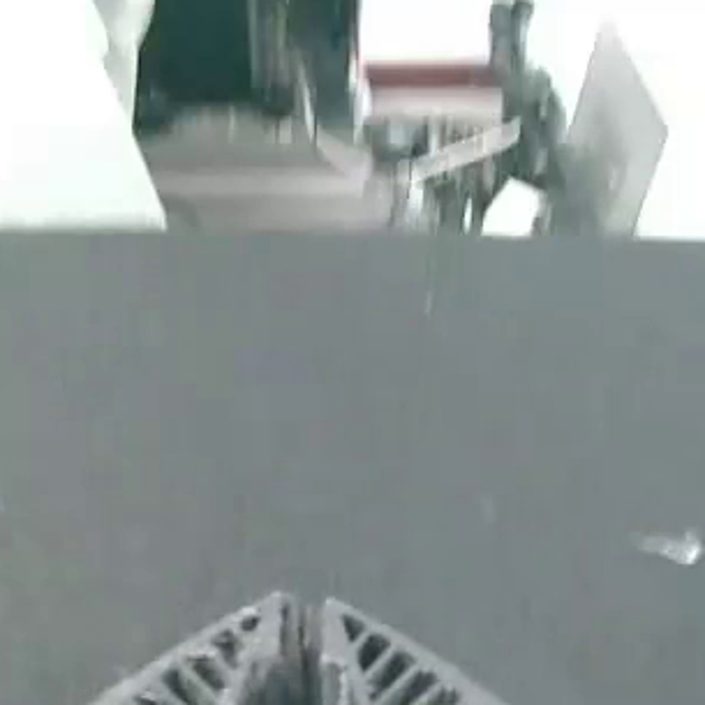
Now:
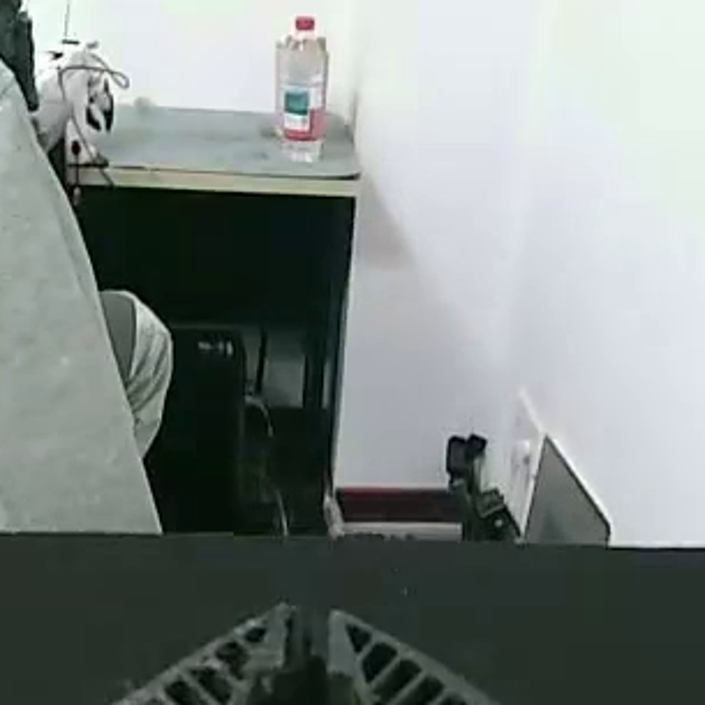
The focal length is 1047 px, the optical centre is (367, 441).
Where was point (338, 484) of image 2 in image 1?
[365, 58]
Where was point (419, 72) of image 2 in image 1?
out of view
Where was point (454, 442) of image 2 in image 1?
[497, 9]
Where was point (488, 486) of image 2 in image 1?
[535, 64]
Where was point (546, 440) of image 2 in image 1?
[603, 17]
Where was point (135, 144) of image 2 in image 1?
out of view
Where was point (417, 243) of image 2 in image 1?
out of view
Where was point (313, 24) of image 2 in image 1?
out of view
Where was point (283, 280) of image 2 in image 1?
out of view
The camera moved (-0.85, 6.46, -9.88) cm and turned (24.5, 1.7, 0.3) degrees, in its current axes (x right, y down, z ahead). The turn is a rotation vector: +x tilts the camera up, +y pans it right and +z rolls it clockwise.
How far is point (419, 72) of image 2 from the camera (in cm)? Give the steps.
Same point in image 1: out of view, so can't triangulate
Estimated depth ≈ 173.6 cm
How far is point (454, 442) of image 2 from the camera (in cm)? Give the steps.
Same point in image 1: (497, 9)
Lens distortion: small
Without the rotation = (497, 9) rotated by (-24.5, -1.7, -0.3) degrees = (456, 479)
Parallax in y = 479 - 442 = 37 px
Pixels from centre = 479 - 441 = 38 px
Depth = (focal length · move down - pixels from centre · move ahead) / parallax = (1047 · 6.46 - 38 · (-9.88)) / 37 = (6763.62 - (-375.44)) / 37 = 7139.06 / 37 = 192.9 cm
